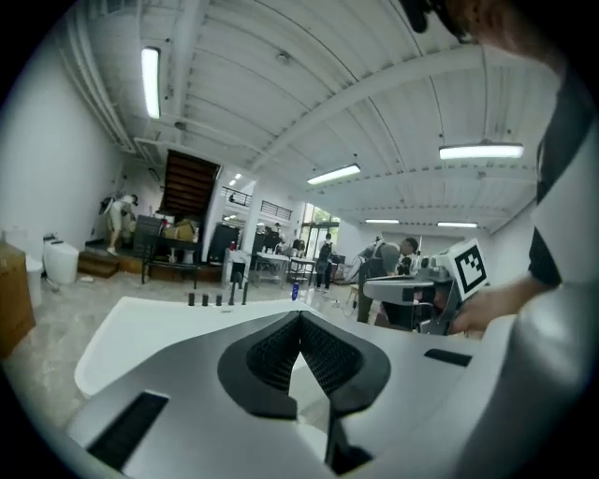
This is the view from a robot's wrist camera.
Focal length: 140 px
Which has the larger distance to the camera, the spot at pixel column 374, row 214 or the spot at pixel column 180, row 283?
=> the spot at pixel column 374, row 214
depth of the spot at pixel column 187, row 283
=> around 2.34 m
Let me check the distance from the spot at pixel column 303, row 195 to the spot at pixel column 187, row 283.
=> around 3.85 m
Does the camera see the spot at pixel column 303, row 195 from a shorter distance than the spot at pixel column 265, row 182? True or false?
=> false
